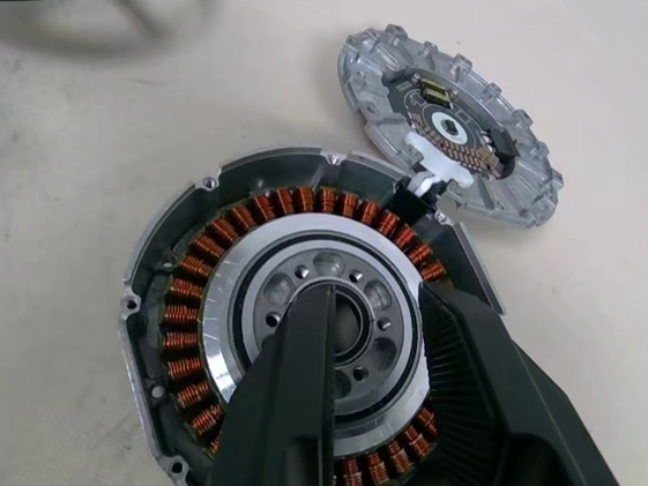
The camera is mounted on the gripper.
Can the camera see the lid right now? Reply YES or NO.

YES

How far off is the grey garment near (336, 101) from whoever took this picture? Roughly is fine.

There isn't a grey garment in this view.

